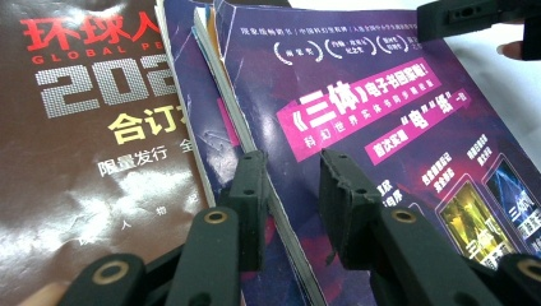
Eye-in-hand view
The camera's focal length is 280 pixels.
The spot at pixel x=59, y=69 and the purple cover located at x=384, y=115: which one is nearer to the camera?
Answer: The spot at pixel x=59, y=69
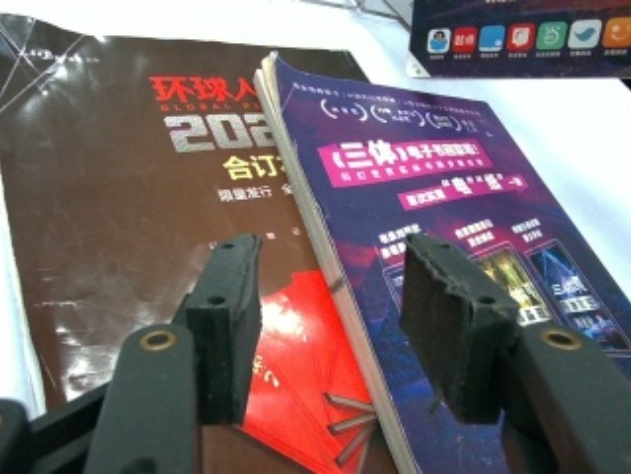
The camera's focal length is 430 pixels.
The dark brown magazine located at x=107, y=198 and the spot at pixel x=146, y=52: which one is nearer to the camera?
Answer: The dark brown magazine located at x=107, y=198
